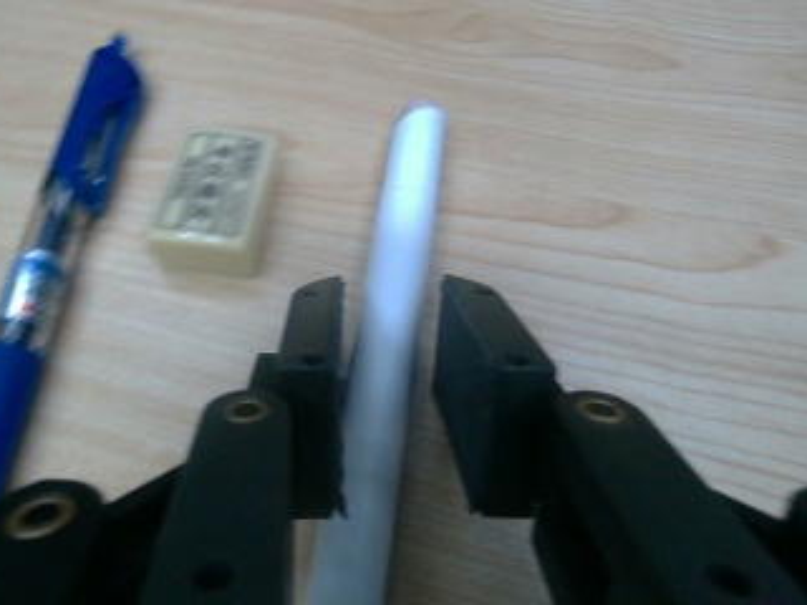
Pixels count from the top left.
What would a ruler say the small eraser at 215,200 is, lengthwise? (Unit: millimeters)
Probably 33mm.
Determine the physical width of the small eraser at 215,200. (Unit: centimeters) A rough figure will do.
It's about 2cm across.
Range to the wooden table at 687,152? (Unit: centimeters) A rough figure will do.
I'd say 14cm.
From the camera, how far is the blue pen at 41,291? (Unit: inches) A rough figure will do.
About 4in.
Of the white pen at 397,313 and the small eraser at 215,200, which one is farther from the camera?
The small eraser is further.
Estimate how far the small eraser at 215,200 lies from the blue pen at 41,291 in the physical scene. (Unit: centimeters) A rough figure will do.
Straight line: 4cm.
